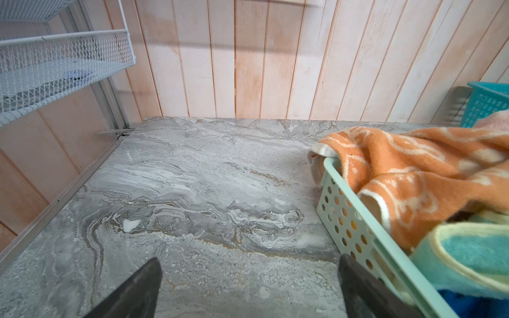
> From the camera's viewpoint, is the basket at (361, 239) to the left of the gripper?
No.
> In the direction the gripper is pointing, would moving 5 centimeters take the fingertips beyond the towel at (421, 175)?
No.
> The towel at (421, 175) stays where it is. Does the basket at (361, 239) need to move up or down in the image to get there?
Up.
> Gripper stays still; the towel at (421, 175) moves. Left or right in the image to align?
Left.
